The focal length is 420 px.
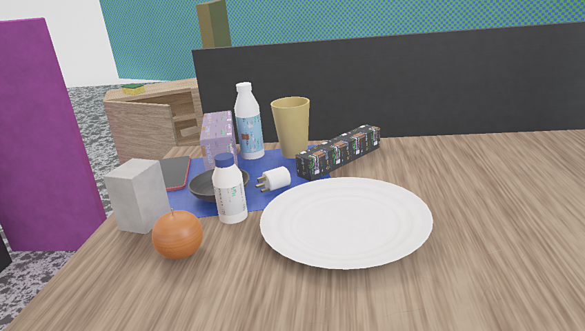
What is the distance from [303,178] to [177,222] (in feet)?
0.95

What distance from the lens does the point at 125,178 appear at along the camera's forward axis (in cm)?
62.5

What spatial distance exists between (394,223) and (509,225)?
162mm

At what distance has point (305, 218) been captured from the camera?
2.156 feet

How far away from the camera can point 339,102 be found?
1214 millimetres

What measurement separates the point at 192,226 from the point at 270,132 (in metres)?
0.72

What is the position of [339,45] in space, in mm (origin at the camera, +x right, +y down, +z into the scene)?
(129, -328, 1147)

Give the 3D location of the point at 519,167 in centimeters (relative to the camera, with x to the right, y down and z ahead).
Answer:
(41.1, 0.4, 76.4)

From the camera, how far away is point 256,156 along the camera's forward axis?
0.90 metres

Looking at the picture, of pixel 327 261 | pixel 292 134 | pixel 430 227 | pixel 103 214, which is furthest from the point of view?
pixel 103 214

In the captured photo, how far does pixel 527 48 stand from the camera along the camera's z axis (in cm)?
110.4

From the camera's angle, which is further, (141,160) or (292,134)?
(292,134)

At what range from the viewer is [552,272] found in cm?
51.0

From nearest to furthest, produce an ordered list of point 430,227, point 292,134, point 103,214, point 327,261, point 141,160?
point 327,261, point 430,227, point 141,160, point 292,134, point 103,214

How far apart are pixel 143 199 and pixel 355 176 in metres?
0.38

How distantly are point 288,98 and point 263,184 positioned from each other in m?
0.23

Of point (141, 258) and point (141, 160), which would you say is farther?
point (141, 160)

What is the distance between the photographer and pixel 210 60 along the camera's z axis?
1199mm

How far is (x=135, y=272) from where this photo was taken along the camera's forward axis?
0.58m

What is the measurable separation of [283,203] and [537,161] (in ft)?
1.58

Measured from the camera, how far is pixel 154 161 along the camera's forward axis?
67.7cm

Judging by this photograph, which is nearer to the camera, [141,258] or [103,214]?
[141,258]

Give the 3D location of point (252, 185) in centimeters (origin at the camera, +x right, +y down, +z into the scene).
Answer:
(-7.5, 3.8, 78.6)
